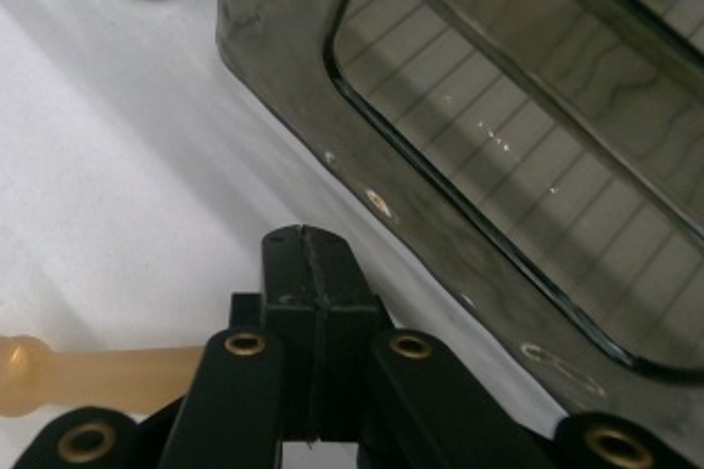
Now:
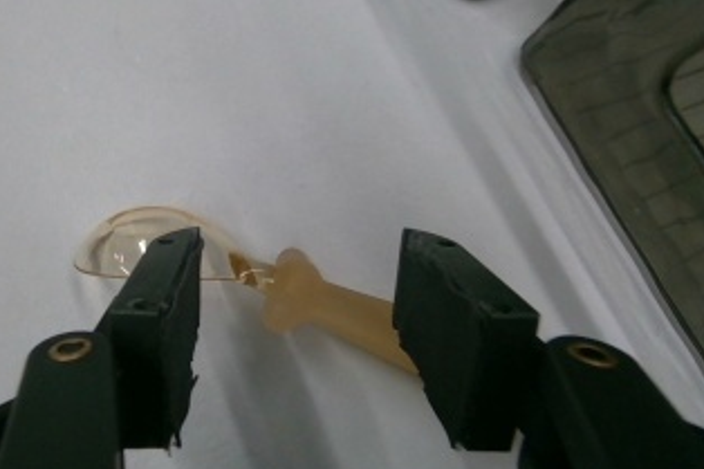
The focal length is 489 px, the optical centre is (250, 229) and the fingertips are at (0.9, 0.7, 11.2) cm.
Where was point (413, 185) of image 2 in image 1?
[138, 250]
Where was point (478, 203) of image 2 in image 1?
[219, 244]
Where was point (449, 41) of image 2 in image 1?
[144, 56]
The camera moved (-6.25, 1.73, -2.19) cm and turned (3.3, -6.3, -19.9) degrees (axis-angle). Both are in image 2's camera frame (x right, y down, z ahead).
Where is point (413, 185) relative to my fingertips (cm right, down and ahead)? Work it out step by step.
Match in image 1: (138, 250)
Lens distortion: small
Without the rotation = (138, 250) rotated by (-3.3, 6.3, 19.9) degrees = (187, 247)
Disparity in x = 187 − 413 = -226 px
Pixels from centre = 187 − 250 = -63 px
Depth = (focal length × move right − pixels from centre × move ahead) ÷ disparity = (489 × (-6.25) − (-63) × (-2.19)) ÷ (-226) = (-3056.25 − 137.97) ÷ (-226) = -3194.22 ÷ (-226) = 14.1 cm
Right of the camera = (x − centre x) × depth ÷ focal length = (413 − 250) × 14.1 ÷ 489 = 4.7 cm
Down from the camera = (y − centre y) × depth ÷ focal length = (185 − 229) × 14.1 ÷ 489 = -1.3 cm
From the fingertips = (right, down, depth) − fingertips = (4.7, -1.3, 14.1) − (0.9, 0.7, 11.2) = (3.8, -2.0, 2.9) cm
Is that point where the fingertips would close? no
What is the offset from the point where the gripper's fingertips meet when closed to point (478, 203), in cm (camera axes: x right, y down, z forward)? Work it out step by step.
Match in image 1: (219, 244)
Lens distortion: small
Without the rotation = (219, 244) rotated by (-3.3, 6.3, 19.9) degrees = (264, 269)
Disparity in x = 264 − 478 = -214 px
Pixels from centre = 264 − 250 = 14 px
Depth = (focal length × move right − pixels from centre × move ahead) ÷ disparity = (489 × (-6.25) − 14 × (-2.19)) ÷ (-214) = (-3056.25 − (-30.66)) ÷ (-214) = -3025.59 ÷ (-214) = 14.1 cm
Right of the camera = (x − centre x) × depth ÷ focal length = (478 − 250) × 14.1 ÷ 489 = 6.6 cm
Down from the camera = (y − centre y) × depth ÷ focal length = (203 − 229) × 14.1 ÷ 489 = -0.7 cm
From the fingertips = (right, down, depth) − fingertips = (6.6, -0.7, 14.1) − (0.9, 0.7, 11.2) = (5.7, -1.4, 2.9) cm
Is that point where the fingertips would close? no
